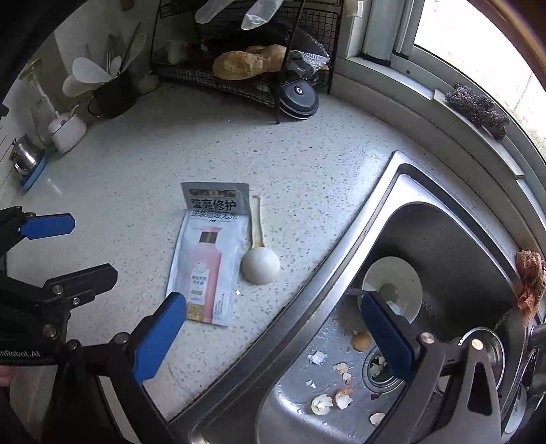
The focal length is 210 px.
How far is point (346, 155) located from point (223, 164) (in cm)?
16.0

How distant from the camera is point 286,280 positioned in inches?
7.00

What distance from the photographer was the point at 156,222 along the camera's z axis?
19.7cm

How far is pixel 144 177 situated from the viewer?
22.4 cm

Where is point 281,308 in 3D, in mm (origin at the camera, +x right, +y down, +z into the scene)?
(7, 61, 168)

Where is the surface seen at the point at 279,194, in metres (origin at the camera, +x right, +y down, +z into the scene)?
(0.007, -0.044, 0.218)

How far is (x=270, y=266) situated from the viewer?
175 mm

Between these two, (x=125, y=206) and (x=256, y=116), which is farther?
(x=256, y=116)

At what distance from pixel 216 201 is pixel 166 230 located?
6.1cm

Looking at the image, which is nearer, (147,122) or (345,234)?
(345,234)

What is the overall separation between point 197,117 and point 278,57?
158 millimetres

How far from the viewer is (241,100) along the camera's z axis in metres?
0.301

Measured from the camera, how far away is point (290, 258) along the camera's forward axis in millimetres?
187

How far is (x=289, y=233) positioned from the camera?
0.652ft

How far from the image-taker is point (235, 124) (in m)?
0.269

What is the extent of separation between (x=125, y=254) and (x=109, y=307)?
0.195 ft

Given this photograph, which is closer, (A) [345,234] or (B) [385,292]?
(A) [345,234]

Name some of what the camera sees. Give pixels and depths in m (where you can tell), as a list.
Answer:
- orange cloth (529, 283)
- drain (379, 369)
- white pot (67, 132)
- silver sachet (208, 260): 0.181 m
- white bowl (399, 283): 0.278 m
- wire rack (246, 85)
